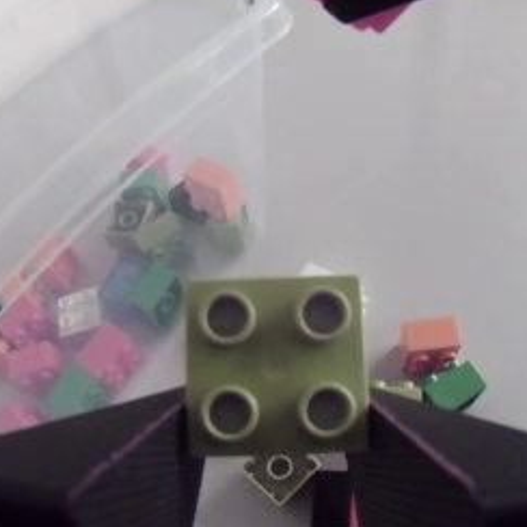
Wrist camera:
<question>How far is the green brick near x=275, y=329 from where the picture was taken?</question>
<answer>7.8 centimeters.</answer>
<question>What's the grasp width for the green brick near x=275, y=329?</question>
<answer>2.9 centimeters.</answer>
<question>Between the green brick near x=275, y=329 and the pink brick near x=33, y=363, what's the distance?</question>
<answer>17.5 centimeters.</answer>
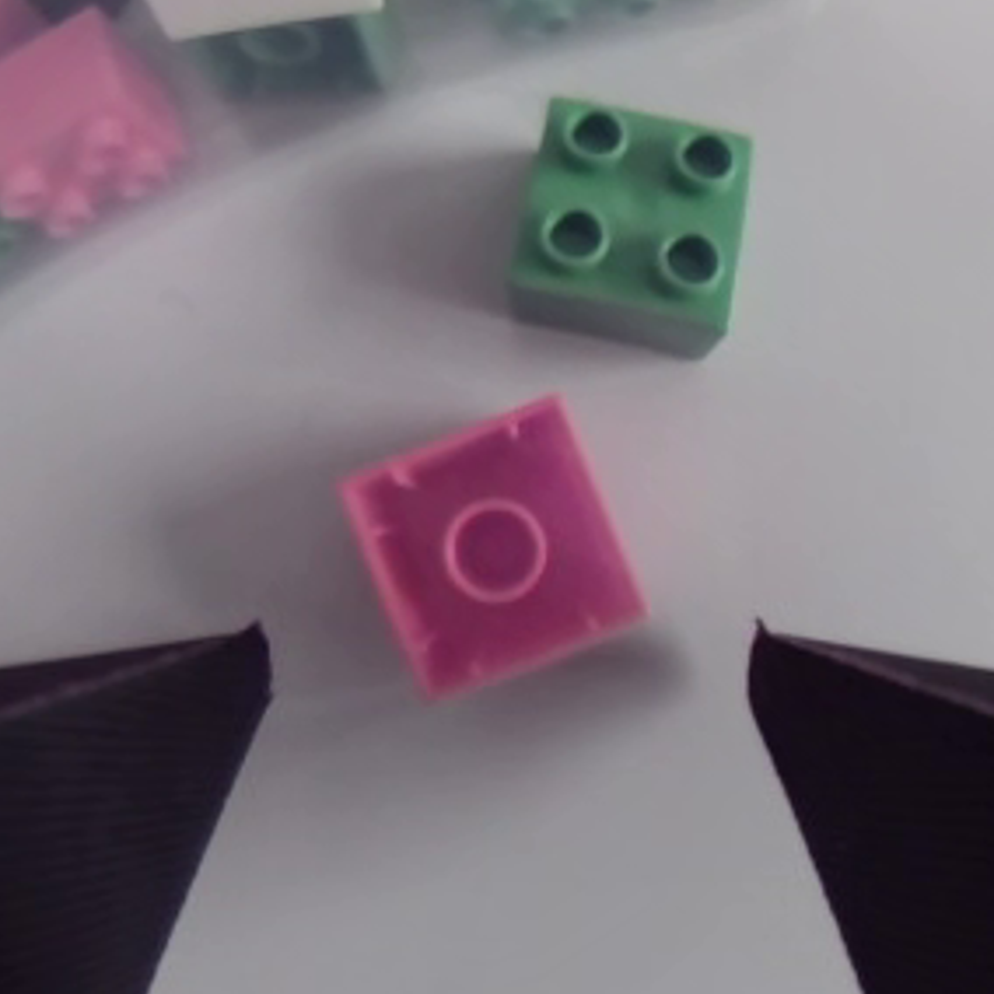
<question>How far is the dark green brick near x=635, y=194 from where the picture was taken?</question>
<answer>10.7 centimeters.</answer>
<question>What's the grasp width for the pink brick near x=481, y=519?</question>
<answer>3.1 centimeters.</answer>
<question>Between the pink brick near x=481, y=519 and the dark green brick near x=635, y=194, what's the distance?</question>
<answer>5.0 centimeters.</answer>
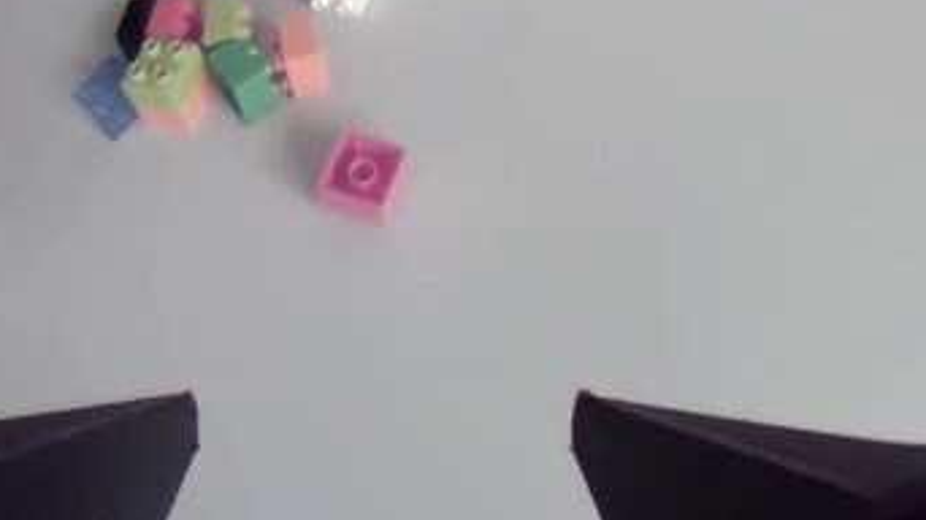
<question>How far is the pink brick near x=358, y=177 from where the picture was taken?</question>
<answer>27.7 centimeters.</answer>
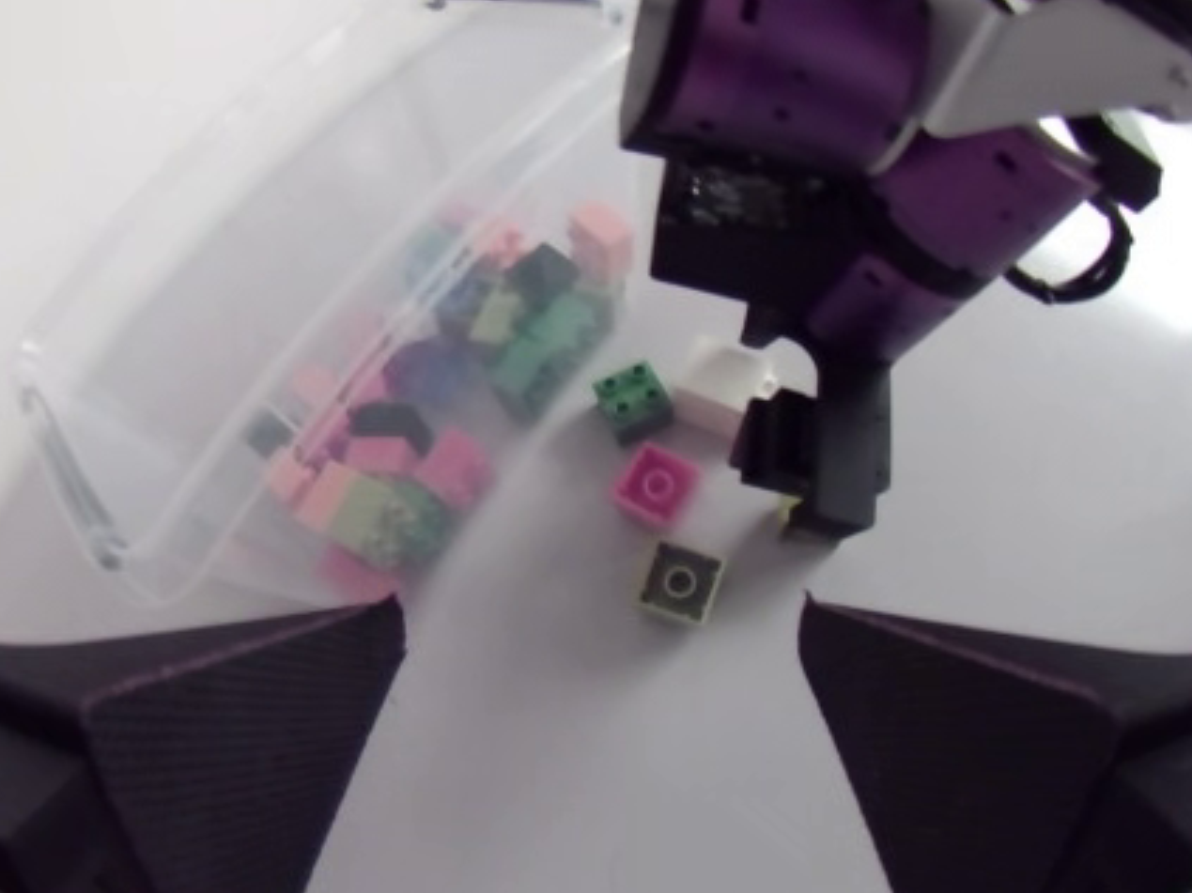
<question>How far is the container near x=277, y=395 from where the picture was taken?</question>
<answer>15.2 centimeters.</answer>
